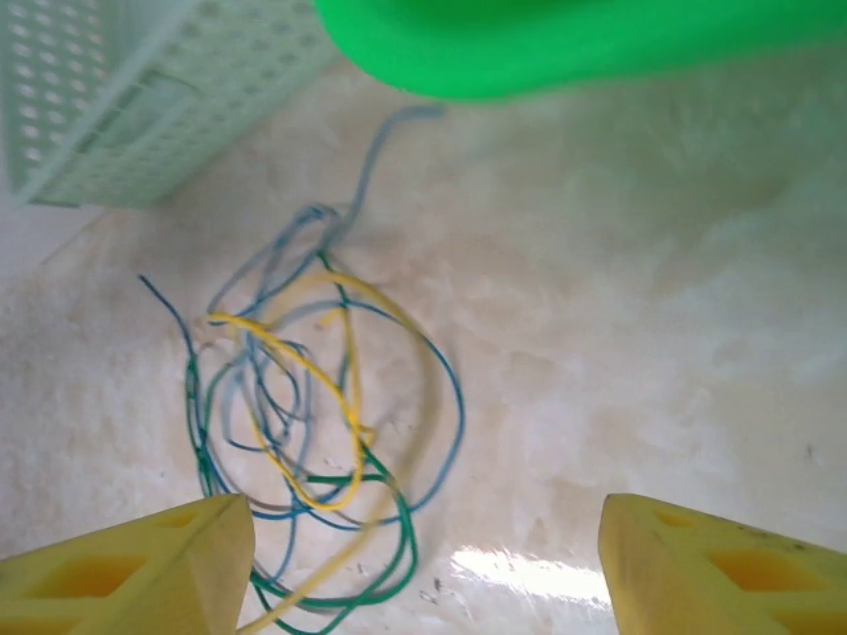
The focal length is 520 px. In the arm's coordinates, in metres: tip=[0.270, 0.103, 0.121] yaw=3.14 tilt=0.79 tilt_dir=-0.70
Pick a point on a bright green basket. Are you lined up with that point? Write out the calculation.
Bright green basket: at (428, 46)
Where the gripper would land, going straight down: (619, 430)
Error right in the picture: about -0.007 m
Error up in the picture: about 0.093 m
Picture right, in the arm's axes = (cos(yaw), sin(yaw)) = (cos(3.14), sin(3.14)) = (-1.000, 0.002)
Picture up, in the arm's axes = (-sin(yaw), cos(yaw)) = (-0.002, -1.000)
Move = error right * picture right + error up * picture up = -0.007 * (-1.000, 0.002) + 0.093 * (-0.002, -1.000) = (0.007, -0.093) m
New position = tip + move = (0.270, 0.103) + (0.007, -0.093) = (0.277, 0.010) m
Distance to move = sqrt(0.007^2 + (-0.093)^2) = 0.093 m
Lined up (within 0.02 m)? 0.093 >= 0.02, so no
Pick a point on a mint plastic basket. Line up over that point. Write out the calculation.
Mint plastic basket: at (125, 91)
Where the gripper would land, going straight down: (619, 430)
Error right in the picture: about -0.181 m
Error up in the picture: about 0.141 m
Picture right, in the arm's axes = (cos(yaw), sin(yaw)) = (cos(3.14), sin(3.14)) = (-1.000, 0.002)
Picture up, in the arm's axes = (-sin(yaw), cos(yaw)) = (-0.002, -1.000)
Move = error right * picture right + error up * picture up = -0.181 * (-1.000, 0.002) + 0.141 * (-0.002, -1.000) = (0.181, -0.141) m
New position = tip + move = (0.270, 0.103) + (0.181, -0.141) = (0.451, -0.038) m
Distance to move = sqrt(0.181^2 + (-0.141)^2) = 0.229 m
Lined up before the move (within 0.02 m)? 0.229 >= 0.02, so no
